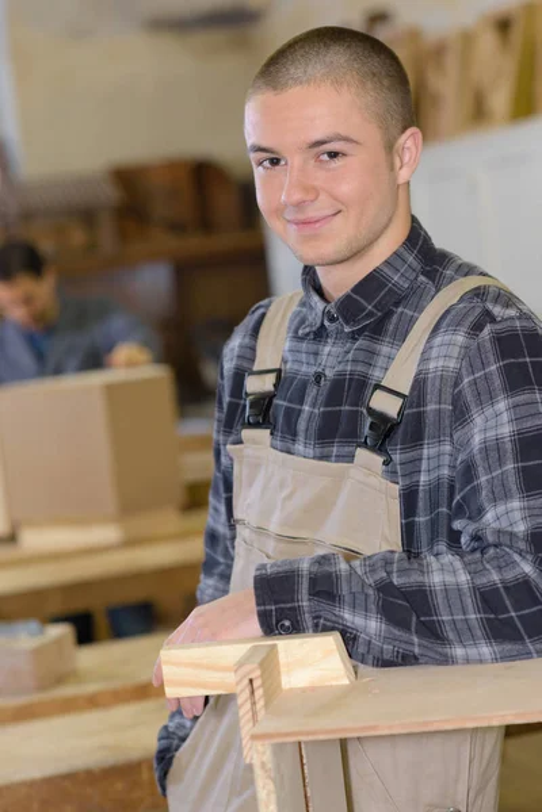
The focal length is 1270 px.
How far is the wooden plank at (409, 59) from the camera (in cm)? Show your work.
Edges: (386, 36), (418, 101)
True size ≈ 26.7 cm
Size in pixels = sqrt((418 - 386)^2 + (101 - 36)^2) = 72 px
Distance = focal length * true size / size in pixels = 1270 * 26.7 / 72 = 471.0 cm
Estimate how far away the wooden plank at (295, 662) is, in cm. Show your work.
Edges: (162, 673), (349, 658)
True size ≈ 19.7 cm
Size in pixels = sqrt((349 - 162)^2 + (673 - 658)^2) = 188 px
Distance = focal length * true size / size in pixels = 1270 * 19.7 / 188 = 133.1 cm
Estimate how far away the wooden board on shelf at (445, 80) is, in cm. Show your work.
Edges: (442, 35), (442, 140)
True size ≈ 37.7 cm
Size in pixels = 140 - 35 = 105 px
Distance = focal length * true size / size in pixels = 1270 * 37.7 / 105 = 456.0 cm
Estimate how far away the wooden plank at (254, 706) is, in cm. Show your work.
Edges: (242, 658), (250, 763)
True size ≈ 10.2 cm
Size in pixels = sqrt((250 - 242)^2 + (763 - 658)^2) = 105 px
Distance = focal length * true size / size in pixels = 1270 * 10.2 / 105 = 123.4 cm
